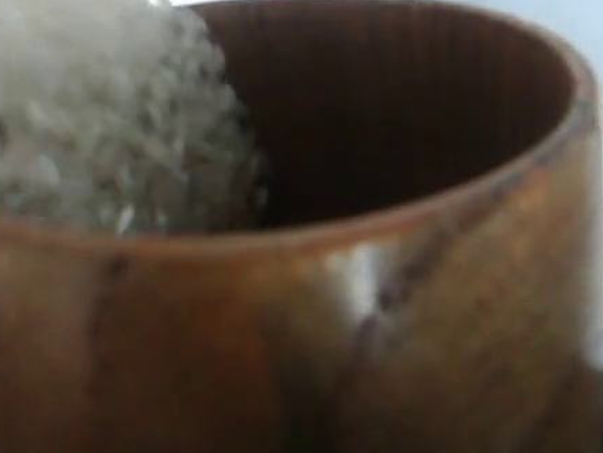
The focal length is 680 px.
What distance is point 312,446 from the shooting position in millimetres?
61

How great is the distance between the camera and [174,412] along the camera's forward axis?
5.9 cm

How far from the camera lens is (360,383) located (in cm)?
6.0

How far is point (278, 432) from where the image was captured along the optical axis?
0.061 m

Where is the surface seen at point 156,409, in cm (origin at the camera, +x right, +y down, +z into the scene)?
(-1.3, 1.6, 5.9)

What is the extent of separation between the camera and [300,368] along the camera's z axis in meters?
0.059

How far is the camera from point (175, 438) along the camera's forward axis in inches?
2.37

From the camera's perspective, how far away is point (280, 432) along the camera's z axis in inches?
2.38

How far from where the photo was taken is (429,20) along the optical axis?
102 millimetres

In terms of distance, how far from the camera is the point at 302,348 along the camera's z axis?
0.058 metres
